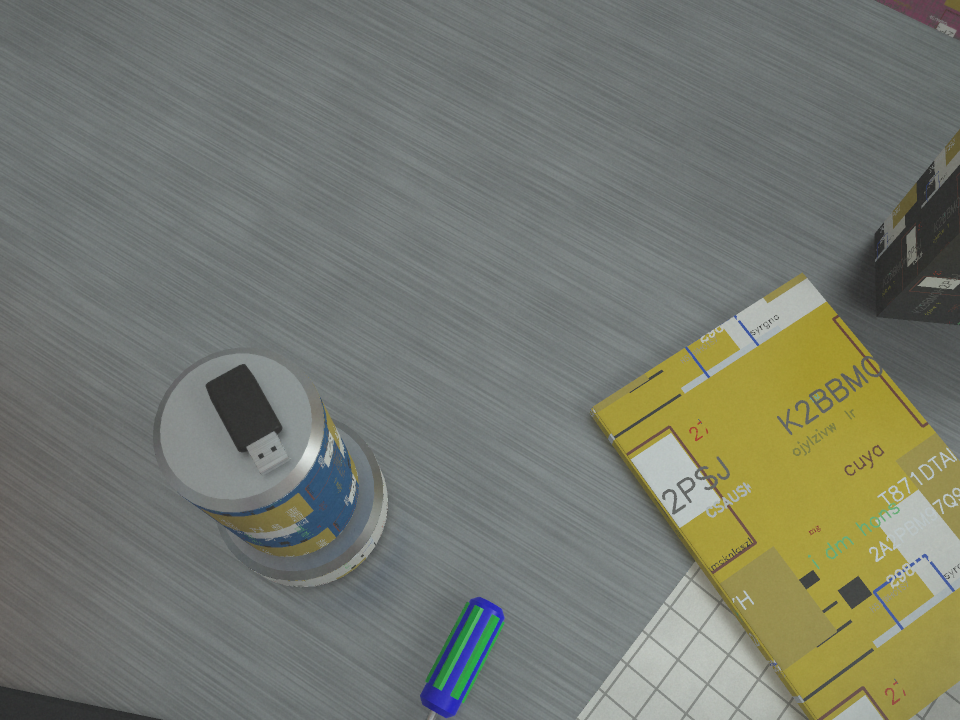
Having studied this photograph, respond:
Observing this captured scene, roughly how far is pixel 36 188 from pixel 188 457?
0.30 m

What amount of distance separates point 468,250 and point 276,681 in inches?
10.11

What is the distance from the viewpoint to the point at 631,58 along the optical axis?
62.3 cm

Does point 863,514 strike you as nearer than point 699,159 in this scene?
Yes

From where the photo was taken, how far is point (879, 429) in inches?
20.92

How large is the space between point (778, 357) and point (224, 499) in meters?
0.32

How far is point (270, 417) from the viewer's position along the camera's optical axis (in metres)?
0.38

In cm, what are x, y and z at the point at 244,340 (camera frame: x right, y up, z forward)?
(-13.3, 1.1, 56.1)

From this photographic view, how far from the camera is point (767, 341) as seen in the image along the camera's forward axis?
21.59 inches

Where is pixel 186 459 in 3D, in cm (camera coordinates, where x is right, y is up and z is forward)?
(-11.1, -3.8, 37.7)

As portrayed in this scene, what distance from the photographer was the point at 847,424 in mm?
532

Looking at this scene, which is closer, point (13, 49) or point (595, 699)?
point (595, 699)

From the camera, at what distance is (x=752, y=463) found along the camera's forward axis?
1.724 ft

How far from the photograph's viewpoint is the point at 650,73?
2.031ft

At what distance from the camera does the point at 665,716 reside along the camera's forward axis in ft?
1.62

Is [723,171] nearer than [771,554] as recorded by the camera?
No

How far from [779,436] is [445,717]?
0.23 meters
